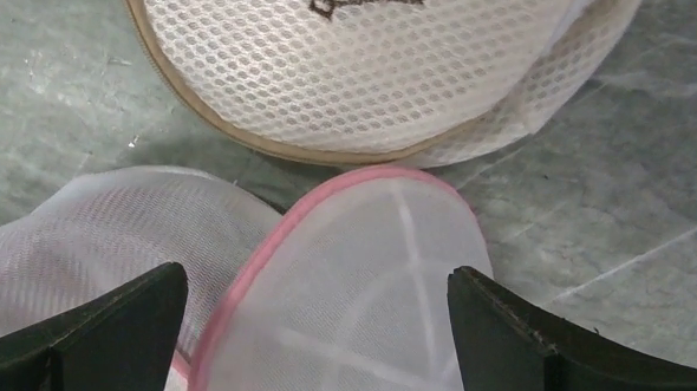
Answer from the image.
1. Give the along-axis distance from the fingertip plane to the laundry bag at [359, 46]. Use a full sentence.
Along where the gripper points, the separation between its tips and the laundry bag at [359, 46] is 7.5 centimeters.
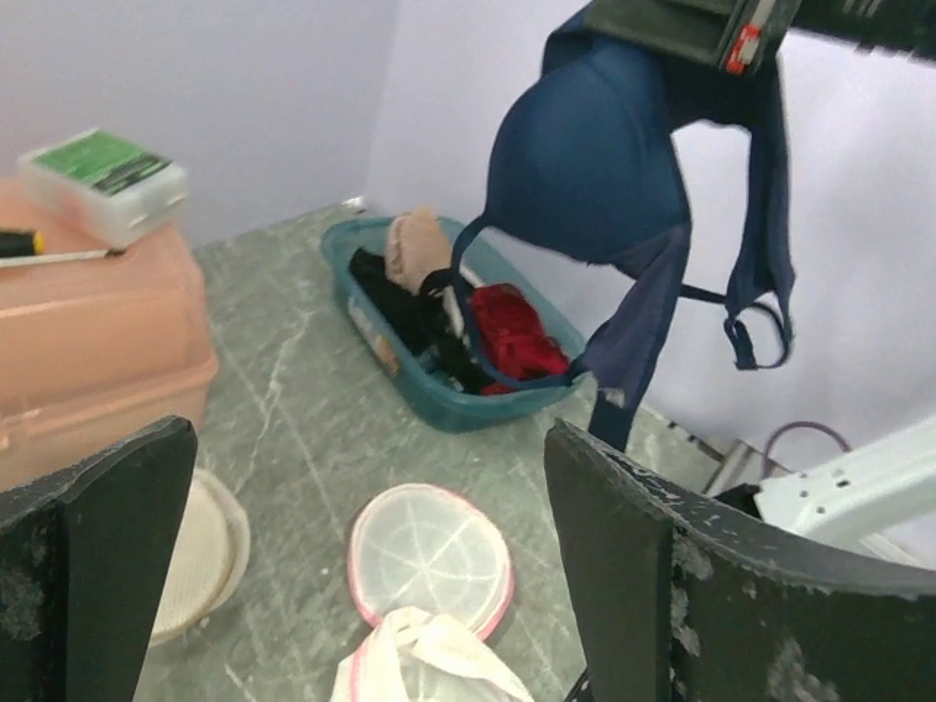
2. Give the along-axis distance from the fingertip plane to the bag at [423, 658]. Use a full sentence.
Along where the gripper points, the separation between its tips and the bag at [423, 658] is 4.4 centimeters.
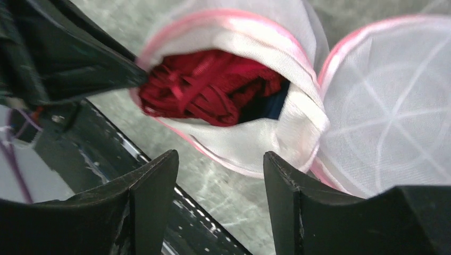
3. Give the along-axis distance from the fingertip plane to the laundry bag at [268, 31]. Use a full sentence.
Along where the gripper points, the separation between its tips and the laundry bag at [268, 31] is 6.8 centimeters.
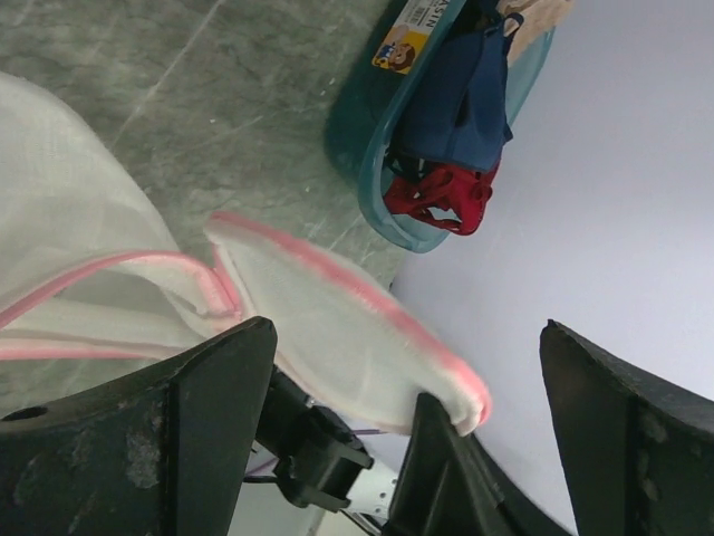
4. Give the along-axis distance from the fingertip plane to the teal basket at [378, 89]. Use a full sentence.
Along where the gripper points, the separation between its tips and the teal basket at [378, 89] is 32.7 centimeters.
